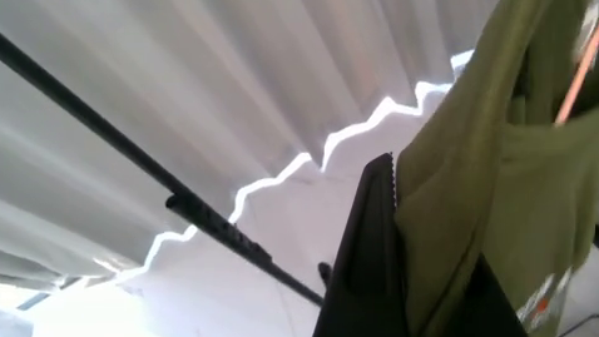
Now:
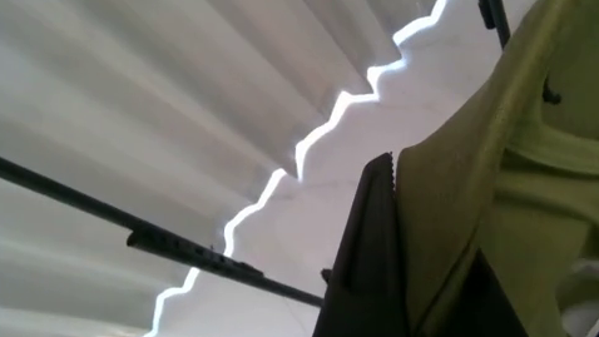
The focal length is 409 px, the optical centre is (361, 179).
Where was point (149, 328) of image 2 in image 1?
[141, 264]
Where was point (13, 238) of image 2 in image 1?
[46, 147]
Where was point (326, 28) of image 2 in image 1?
[393, 35]
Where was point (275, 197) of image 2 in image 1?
[294, 177]
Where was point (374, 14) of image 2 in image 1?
[441, 35]
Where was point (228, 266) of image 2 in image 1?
[245, 245]
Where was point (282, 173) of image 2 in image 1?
[307, 158]
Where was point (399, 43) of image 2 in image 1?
[455, 67]
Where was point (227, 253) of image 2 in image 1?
[234, 218]
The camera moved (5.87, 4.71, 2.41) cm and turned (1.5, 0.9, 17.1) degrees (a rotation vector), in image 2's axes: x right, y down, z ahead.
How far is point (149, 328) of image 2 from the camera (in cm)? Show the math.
In image 1: (141, 264)
Lens distortion: small
With the camera's turn undone = (141, 264) rotated by (-1.5, -0.9, -17.1) degrees = (168, 339)
Shift in x = 168 - 149 = 19 px
Pixels from centre = 168 - 361 = -193 px
Depth = (focal length · move right - pixels from centre · move ahead) / shift = (409 · 5.87 - (-193) · 2.41) / 19 = (2400.83 - (-465.13)) / 19 = 2865.96 / 19 = 150.8 cm
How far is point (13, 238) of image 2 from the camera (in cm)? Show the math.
In image 1: (46, 147)
Lens distortion: too large to triangulate
Depth by eye ≈ 108.2 cm
